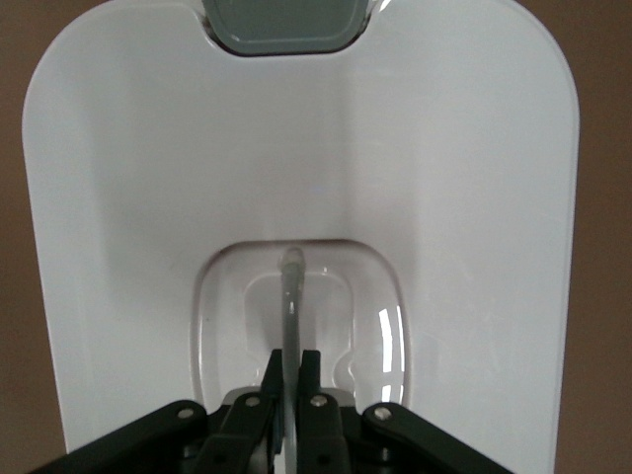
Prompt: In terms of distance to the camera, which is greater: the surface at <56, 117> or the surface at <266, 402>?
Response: The surface at <56, 117> is more distant.

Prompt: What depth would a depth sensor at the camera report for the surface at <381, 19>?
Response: About 0.144 metres from the camera.

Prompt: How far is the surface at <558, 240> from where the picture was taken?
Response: Looks like 0.156 metres.

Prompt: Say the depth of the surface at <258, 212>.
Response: 0.159 metres, roughly.

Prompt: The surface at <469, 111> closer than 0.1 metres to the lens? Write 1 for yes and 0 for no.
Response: 0

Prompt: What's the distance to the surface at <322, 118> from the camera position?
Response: Depth: 0.152 metres.

